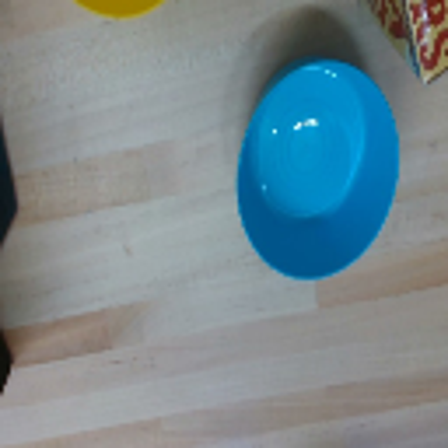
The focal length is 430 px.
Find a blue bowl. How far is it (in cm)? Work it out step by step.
Position in the image: (320, 166)
Opposite edges: (239, 169), (397, 169)
Size in pixels = 397 − 239 = 158 px
Real size ≈ 11.8 cm
Depth = focal length × real size ÷ size in pixels = 430 × 11.8 ÷ 158 = 32.1 cm
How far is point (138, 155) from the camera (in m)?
0.350
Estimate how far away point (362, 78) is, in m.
0.305
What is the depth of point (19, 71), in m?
0.325
